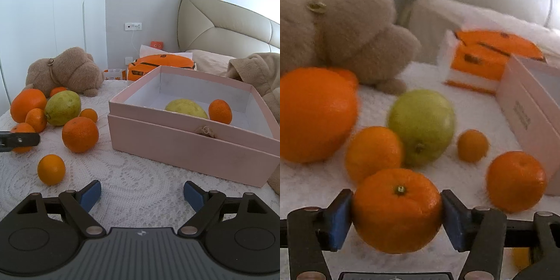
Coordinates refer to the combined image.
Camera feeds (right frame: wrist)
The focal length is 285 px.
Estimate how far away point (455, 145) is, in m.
0.27
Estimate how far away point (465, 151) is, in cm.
24.8
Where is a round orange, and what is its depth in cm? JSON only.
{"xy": [515, 180], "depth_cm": 19.0}
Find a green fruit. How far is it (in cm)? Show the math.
Location: (420, 125)
Endpoints: (408, 90), (439, 157)
Size in the image = √((439 - 408)² + (157 - 90)²) = 74 px
True size ≈ 5.9 cm
Depth = focal length · true size / size in the image = 285 · 5.9 / 74 = 22.7 cm
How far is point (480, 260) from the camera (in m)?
0.07
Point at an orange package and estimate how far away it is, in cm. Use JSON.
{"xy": [489, 53], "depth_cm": 37.3}
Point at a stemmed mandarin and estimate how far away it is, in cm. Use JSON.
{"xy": [398, 207], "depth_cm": 11.4}
